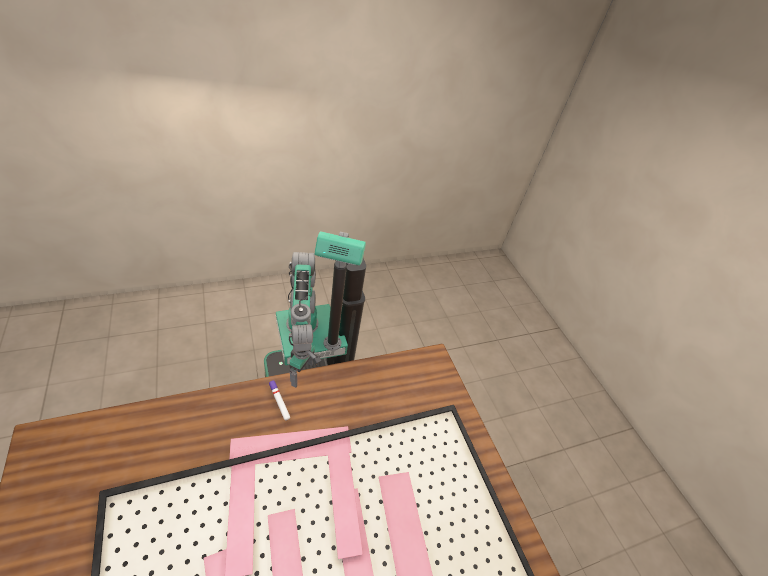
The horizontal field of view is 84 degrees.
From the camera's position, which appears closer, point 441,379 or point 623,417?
point 441,379

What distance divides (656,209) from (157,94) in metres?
2.928

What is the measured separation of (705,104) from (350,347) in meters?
2.281

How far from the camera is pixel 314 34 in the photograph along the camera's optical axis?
2310 millimetres

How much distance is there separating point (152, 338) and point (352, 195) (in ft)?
5.577

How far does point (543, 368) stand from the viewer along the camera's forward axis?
10.579 feet

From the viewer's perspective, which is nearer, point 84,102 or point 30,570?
point 30,570

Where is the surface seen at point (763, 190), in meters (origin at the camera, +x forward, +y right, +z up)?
(2.079, 1.837, 0.472)

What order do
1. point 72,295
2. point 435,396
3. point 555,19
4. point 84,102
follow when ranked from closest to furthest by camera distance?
point 435,396
point 84,102
point 555,19
point 72,295

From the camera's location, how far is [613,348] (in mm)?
3051

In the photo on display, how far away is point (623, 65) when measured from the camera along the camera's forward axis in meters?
2.691

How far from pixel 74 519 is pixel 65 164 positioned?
186.5 cm

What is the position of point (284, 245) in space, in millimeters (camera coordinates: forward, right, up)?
(3294, -763, 326)

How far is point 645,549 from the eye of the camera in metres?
2.432

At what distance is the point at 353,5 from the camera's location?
7.445 feet

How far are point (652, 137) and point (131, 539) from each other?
3238 millimetres

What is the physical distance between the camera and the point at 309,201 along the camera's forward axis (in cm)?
307.5

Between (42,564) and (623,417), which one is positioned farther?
(623,417)

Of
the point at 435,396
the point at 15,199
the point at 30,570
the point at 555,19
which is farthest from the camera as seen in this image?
the point at 555,19

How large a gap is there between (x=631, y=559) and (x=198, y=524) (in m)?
2.302

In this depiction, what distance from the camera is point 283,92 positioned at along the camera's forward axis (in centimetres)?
247.6

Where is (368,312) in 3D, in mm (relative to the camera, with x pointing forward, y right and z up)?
(3353, -121, -191)

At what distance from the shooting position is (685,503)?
265.5 cm
